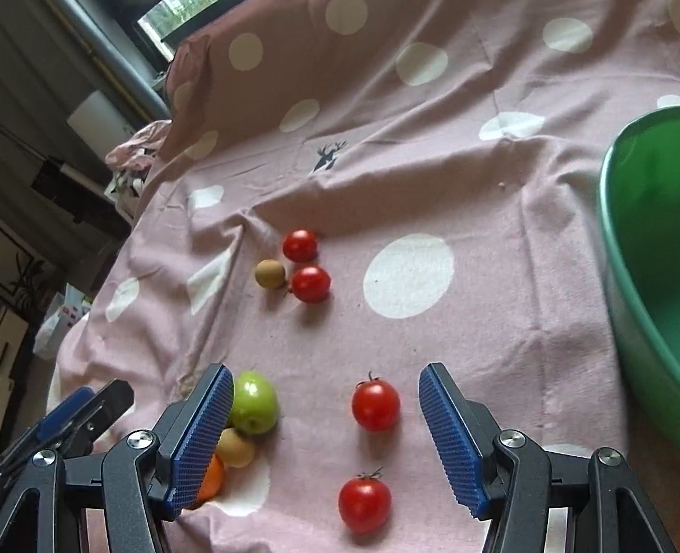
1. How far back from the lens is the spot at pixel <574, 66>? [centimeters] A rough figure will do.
29 cm
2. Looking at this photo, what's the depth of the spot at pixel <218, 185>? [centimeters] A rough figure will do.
47 cm
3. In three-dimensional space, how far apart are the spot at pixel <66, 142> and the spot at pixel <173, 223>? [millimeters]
1178 mm
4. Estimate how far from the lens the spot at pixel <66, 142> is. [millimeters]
1077 mm
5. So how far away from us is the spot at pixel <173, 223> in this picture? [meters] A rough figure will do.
0.47 m
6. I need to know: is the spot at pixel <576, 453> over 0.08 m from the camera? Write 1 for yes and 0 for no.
1
